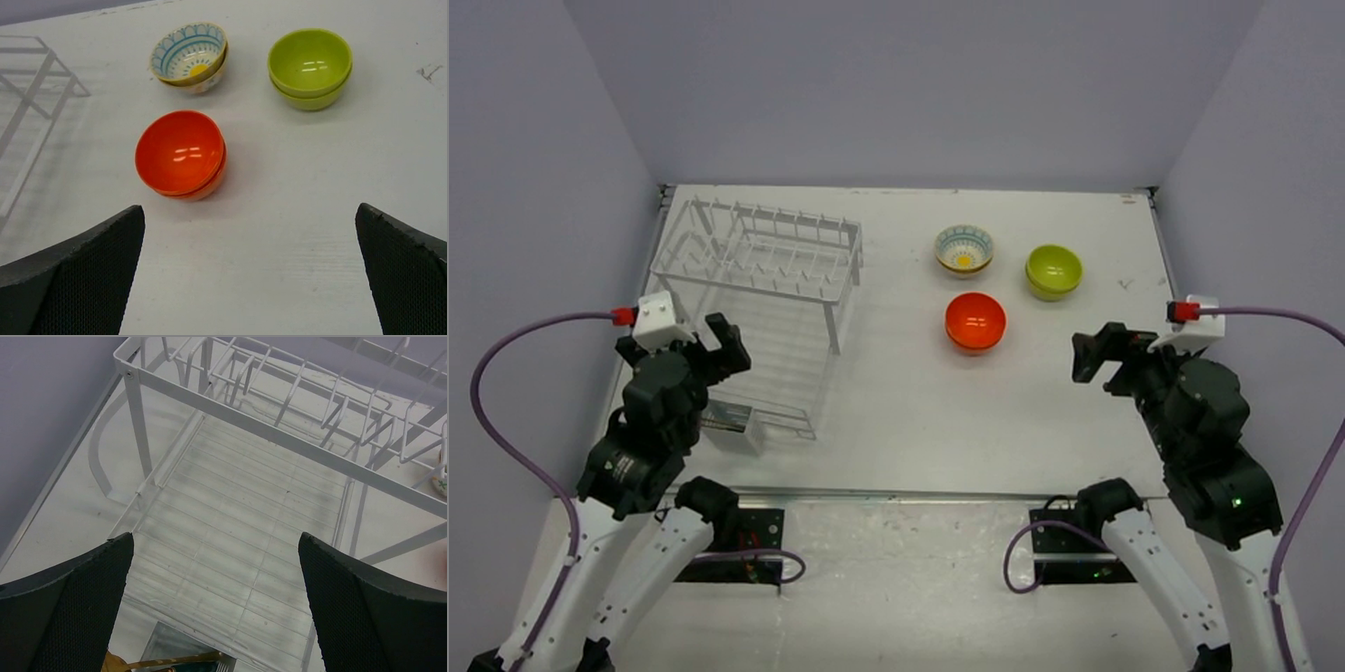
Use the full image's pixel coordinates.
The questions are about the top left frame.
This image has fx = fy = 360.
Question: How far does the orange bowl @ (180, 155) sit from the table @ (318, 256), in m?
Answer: 0.223 metres.

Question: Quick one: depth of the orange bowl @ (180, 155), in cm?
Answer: 49.0 centimetres.

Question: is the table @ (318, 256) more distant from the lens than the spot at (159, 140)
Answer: No.

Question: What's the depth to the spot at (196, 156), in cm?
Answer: 48.8 centimetres.

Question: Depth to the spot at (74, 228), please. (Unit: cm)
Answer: 53.3 centimetres.

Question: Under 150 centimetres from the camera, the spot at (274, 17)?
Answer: Yes.

